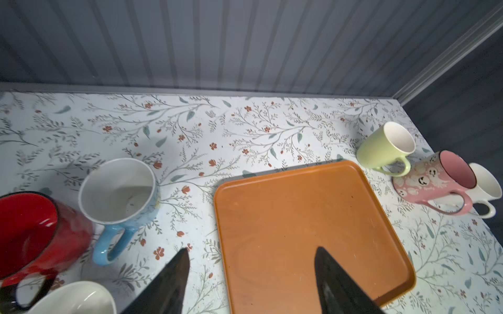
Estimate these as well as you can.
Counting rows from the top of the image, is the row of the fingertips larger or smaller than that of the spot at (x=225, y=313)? The row number is smaller for the fingertips.
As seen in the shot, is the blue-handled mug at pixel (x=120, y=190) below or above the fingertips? In the shot, the blue-handled mug at pixel (x=120, y=190) is above the fingertips.
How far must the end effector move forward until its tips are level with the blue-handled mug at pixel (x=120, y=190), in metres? Roughly 0.162 m ahead of the tips.
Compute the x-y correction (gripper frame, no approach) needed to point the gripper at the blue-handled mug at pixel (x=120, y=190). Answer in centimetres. You'd move 20.5 cm left and 8.0 cm down.
